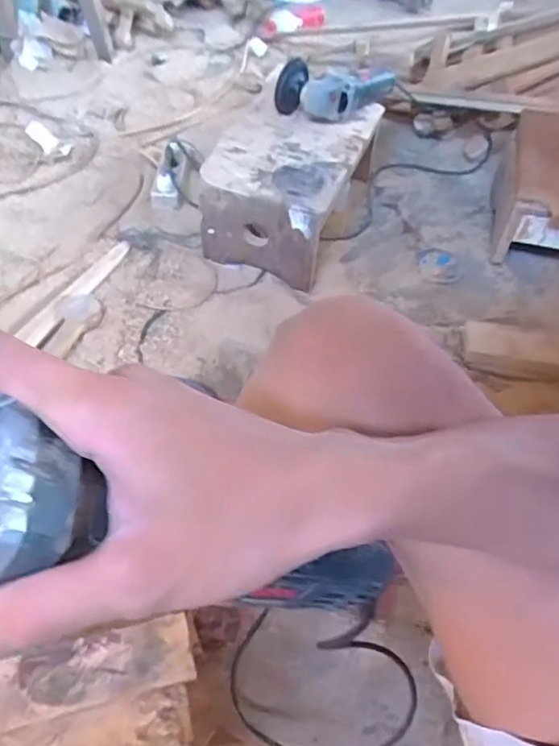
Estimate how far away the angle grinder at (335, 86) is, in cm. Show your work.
Endpoints: (279, 75), (391, 91)
True size ≈ 21.5 cm
Size in the image = √((391 - 279)² + (91 - 75)²) = 113 px
Focal length ≈ 600 px
Distance from the camera = focal length · true size / size in the image = 600 · 21.5 / 113 = 114.2 cm
